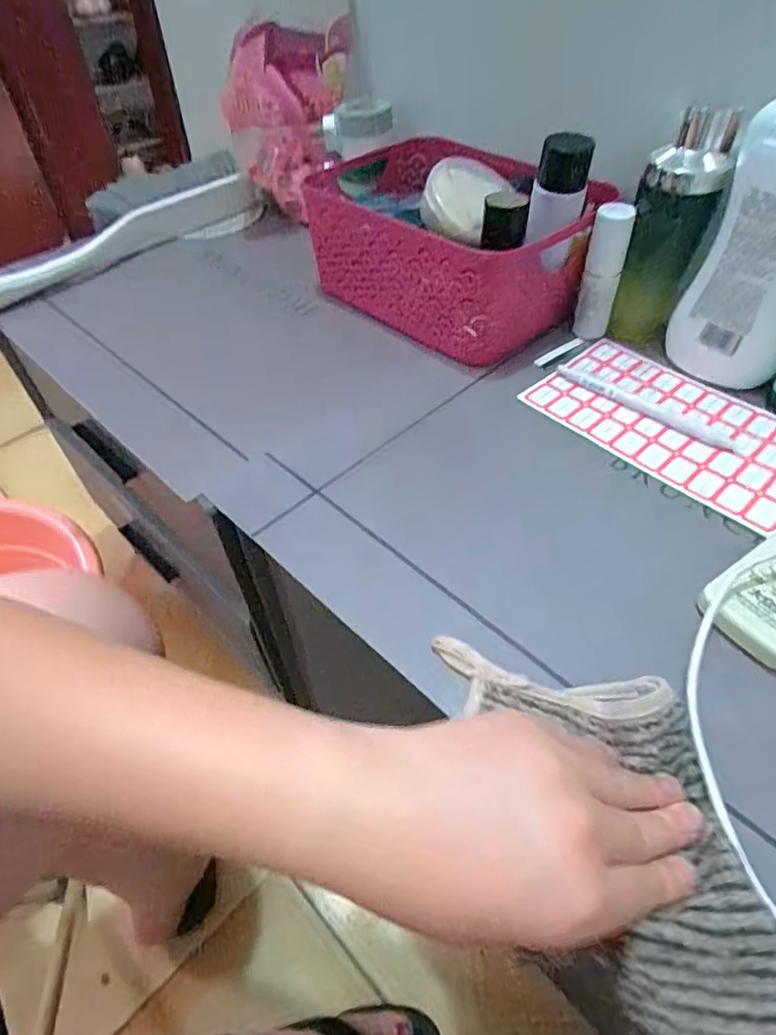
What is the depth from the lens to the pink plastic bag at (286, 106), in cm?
62.2
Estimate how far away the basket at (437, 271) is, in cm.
48.7
